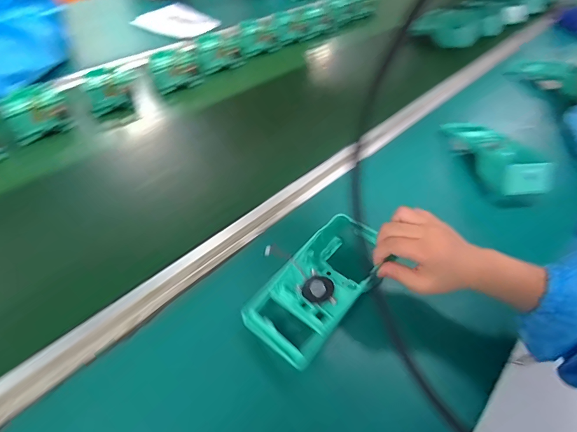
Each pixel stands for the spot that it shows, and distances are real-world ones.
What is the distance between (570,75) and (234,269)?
868 millimetres

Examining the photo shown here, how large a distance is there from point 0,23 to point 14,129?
191 millimetres

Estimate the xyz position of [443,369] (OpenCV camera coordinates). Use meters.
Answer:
(0.168, 0.168, 0.398)

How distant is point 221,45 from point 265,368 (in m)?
0.60

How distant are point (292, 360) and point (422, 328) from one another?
16.8 cm

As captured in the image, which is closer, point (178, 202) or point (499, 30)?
point (178, 202)

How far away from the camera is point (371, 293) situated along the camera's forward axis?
0.42 metres

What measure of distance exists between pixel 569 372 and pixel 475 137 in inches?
15.67

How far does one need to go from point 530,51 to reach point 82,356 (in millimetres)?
1227

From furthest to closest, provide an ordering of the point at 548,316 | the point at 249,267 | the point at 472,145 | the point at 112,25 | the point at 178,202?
the point at 112,25 > the point at 178,202 > the point at 472,145 > the point at 249,267 > the point at 548,316

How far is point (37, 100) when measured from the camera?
515 mm

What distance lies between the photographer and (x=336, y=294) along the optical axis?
15.17 inches

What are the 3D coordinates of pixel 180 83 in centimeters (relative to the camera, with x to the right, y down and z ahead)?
(-20.1, -24.5, 65.6)

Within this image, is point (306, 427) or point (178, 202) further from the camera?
point (178, 202)

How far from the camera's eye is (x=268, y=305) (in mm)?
377

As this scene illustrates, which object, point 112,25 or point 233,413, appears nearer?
point 233,413

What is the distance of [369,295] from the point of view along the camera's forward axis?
42.6 cm

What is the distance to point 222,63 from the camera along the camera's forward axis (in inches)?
27.86

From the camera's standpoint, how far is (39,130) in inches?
20.69

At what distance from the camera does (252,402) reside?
39.0 centimetres

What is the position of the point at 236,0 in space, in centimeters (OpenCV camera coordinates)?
(-15.0, -61.8, 102.6)

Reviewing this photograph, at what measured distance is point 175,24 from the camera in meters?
0.80

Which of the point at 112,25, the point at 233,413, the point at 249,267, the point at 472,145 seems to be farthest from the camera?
the point at 112,25
